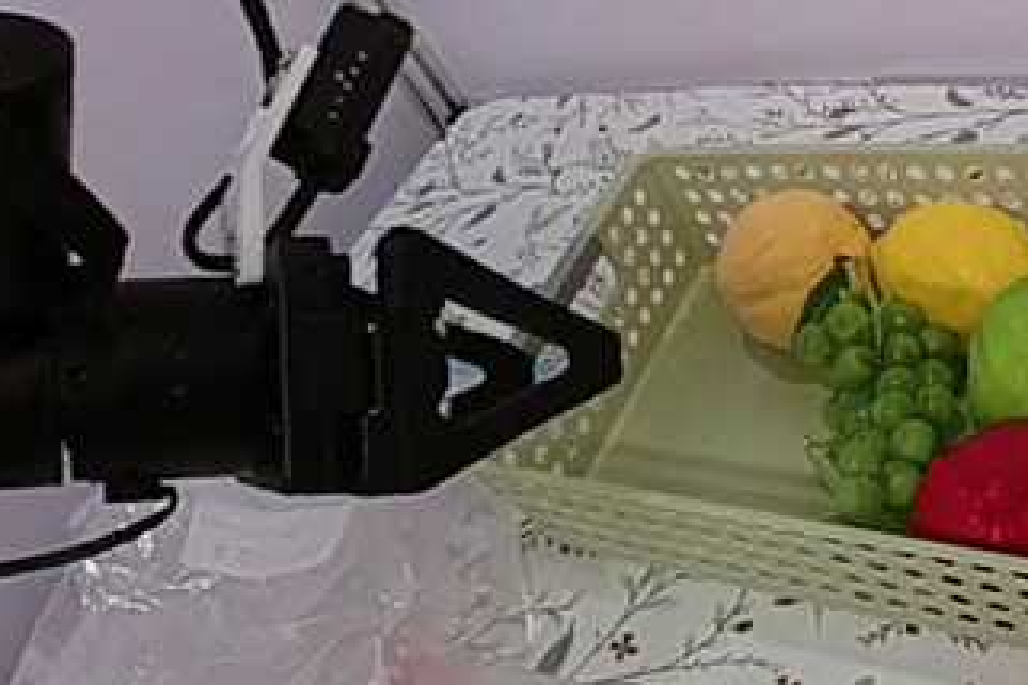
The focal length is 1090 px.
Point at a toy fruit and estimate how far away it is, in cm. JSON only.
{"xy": [795, 235], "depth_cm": 48.8}
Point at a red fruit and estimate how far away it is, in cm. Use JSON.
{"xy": [1016, 484], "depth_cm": 36.1}
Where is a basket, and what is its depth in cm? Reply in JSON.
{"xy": [702, 459], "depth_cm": 53.2}
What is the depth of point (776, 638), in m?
0.455
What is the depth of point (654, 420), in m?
0.563
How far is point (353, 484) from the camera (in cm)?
27.0
